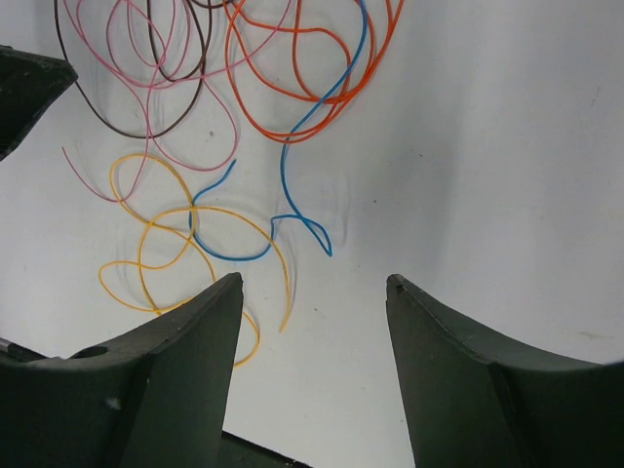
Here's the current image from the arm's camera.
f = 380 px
Q: From the camera's point of view, is the spot at (463,269) or the spot at (158,267) farther away?
A: The spot at (158,267), it's more distant.
Q: Tell me the distance between the camera and the spot at (158,127). Measure in millimeters.
A: 286 mm.
Q: Where along the depth axis is the spot at (546,326), counting from the camera, in millimeters?
A: Maybe 218 mm.
Q: Is the spot at (414,170) less than 110 mm away from where the picture was taken?
A: No.
Q: I'd like the distance from the camera to the spot at (103,256). Measure in millimeters.
A: 336 mm, roughly.
